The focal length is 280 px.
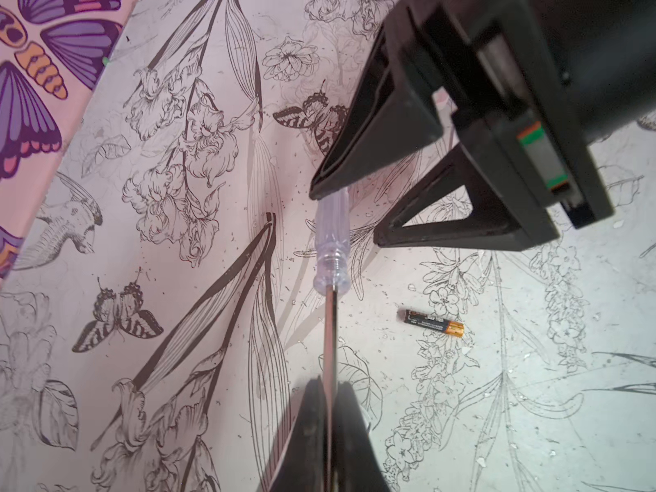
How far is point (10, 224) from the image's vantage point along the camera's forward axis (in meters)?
0.323

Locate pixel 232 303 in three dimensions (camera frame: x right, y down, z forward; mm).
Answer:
(-88, 49, 254)

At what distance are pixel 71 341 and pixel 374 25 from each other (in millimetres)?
434

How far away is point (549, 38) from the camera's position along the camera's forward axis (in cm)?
7.8

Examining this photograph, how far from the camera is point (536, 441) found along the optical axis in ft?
0.639

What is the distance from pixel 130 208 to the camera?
296mm

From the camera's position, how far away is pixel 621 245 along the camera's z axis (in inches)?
8.29

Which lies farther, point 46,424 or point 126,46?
point 126,46

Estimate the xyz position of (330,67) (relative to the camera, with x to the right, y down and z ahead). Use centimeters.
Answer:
(0.2, -17.8, 29.0)

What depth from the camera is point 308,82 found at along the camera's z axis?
29.1 centimetres

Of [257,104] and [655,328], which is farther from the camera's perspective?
[257,104]

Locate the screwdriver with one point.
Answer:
(330, 238)

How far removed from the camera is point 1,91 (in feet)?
0.964

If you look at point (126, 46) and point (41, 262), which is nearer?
point (41, 262)

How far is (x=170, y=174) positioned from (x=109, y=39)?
0.253 m

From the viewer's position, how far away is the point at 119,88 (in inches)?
13.25

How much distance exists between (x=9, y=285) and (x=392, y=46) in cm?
43.8
